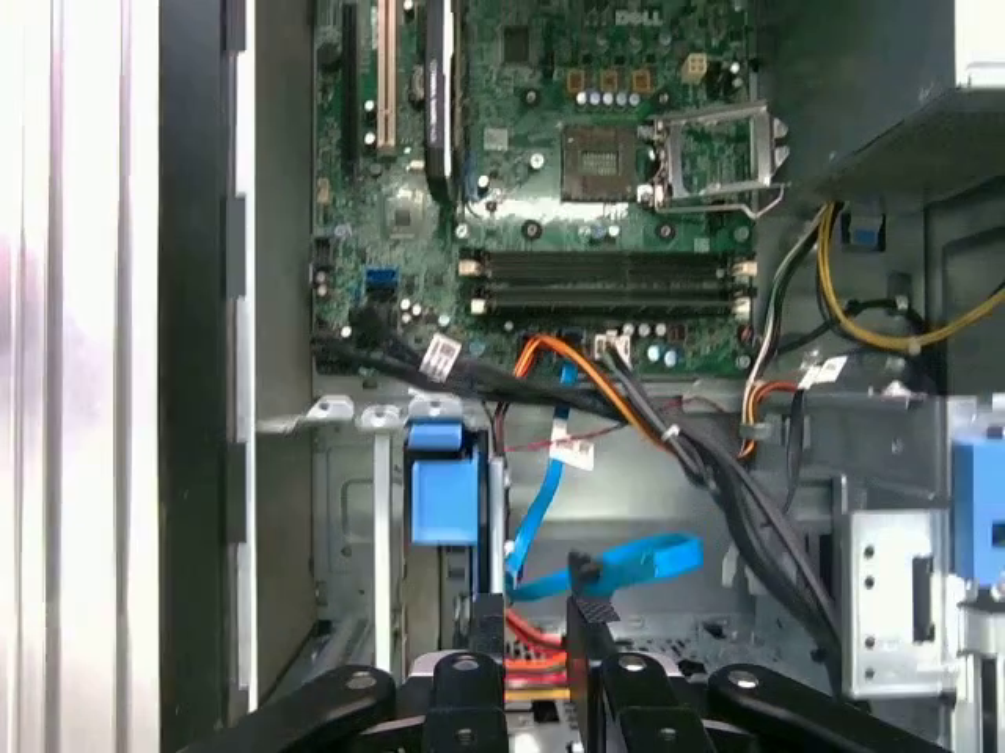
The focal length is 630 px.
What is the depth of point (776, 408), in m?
0.318
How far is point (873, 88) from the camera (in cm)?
25.5
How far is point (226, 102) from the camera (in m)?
0.189
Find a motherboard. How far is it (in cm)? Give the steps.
Position in the image: (539, 165)
Edge pixels: (316, 183), (762, 190)
Apparent span = √((762 − 316)² + (190 − 183)²) = 446 px
Actual span ≈ 24.2 cm
Distance = focal length × actual span / apparent span = 630 × 24.2 / 446 = 34.2 cm
